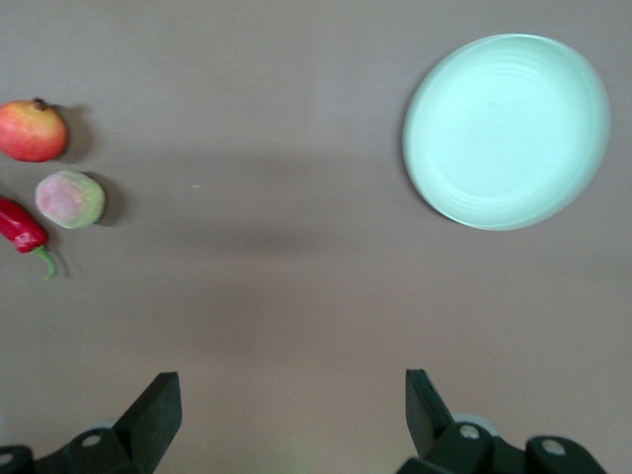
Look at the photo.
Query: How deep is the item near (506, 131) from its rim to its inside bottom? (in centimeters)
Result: 1.6
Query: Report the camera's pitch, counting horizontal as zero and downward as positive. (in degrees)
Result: 73
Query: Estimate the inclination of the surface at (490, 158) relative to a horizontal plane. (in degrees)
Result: 2
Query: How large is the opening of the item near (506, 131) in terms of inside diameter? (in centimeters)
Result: 21.5
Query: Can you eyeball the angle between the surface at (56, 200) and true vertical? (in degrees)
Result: 78
